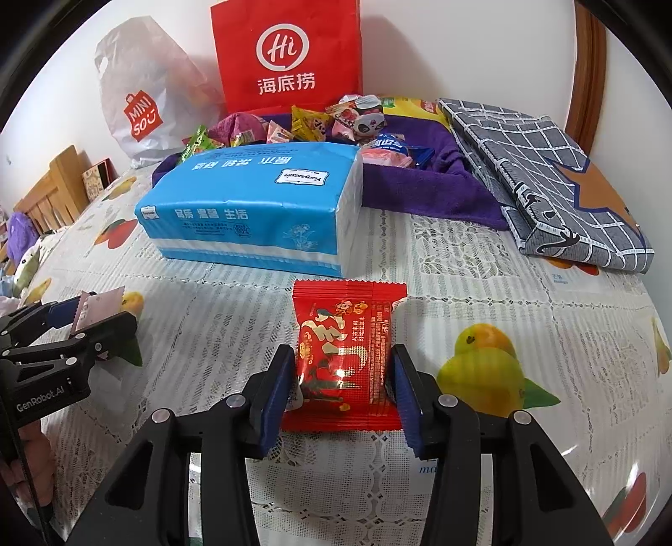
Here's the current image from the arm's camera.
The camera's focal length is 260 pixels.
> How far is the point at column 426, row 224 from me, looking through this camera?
193 mm.
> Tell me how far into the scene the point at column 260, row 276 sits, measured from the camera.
163 mm.
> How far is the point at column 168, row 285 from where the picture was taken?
161 mm.
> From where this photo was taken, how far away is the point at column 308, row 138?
272 mm.
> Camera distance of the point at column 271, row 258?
154 mm.
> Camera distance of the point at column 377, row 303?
116 mm.
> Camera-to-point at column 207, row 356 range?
126 mm.
